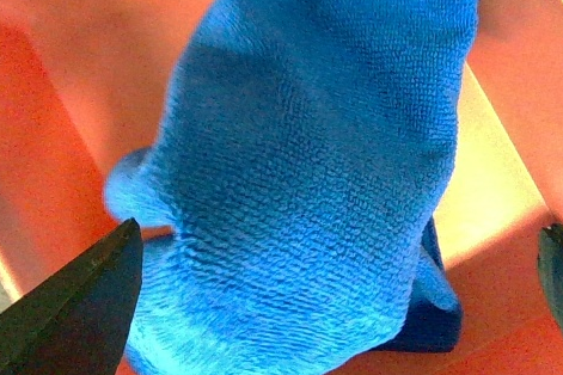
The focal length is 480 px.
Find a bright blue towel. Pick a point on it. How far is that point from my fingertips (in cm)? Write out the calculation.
Where the fingertips would meet: pixel (330, 235), depth ≈ 10.0 cm
Bright blue towel: pixel (317, 147), depth ≈ 16.0 cm
Forward = object depth − fingertip depth = 16.0 − 10.0 = 6.0 cm
Right of the fingertips ≈ 0.0 cm
Down from the fingertips ≈ -1.6 cm
Distance = √(forward² + right² + down²) = √(6.0² + 0.0² + (-1.6)²) = 6.2 cm
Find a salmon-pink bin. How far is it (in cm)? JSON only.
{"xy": [55, 16], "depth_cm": 30.0}
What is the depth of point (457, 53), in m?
0.18
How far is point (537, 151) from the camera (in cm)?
26.0
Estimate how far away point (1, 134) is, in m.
0.23
